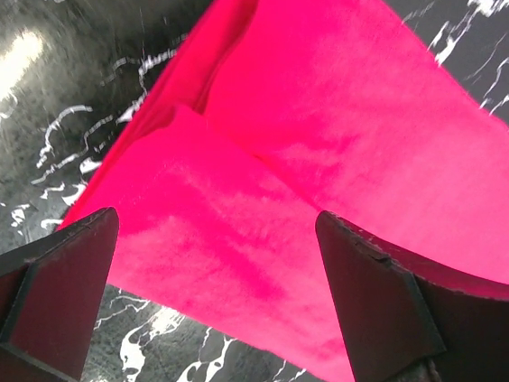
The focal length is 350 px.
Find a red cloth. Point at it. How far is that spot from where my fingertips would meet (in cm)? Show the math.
Where the fingertips would meet: at (217, 221), depth ~ 14.9 cm
Red cloth: at (301, 104), depth ~ 20.0 cm
Forward = object depth - fingertip depth = 20.0 - 14.9 = 5.1 cm
Right of the fingertips ~ 4.7 cm
Down from the fingertips ~ -6.0 cm
Distance = sqrt(forward**2 + right**2 + down**2) = sqrt(5.1**2 + 4.7**2 + (-6.0)**2) = 9.2 cm
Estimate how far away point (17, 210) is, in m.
0.18
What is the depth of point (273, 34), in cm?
18.4
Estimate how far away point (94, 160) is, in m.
0.18
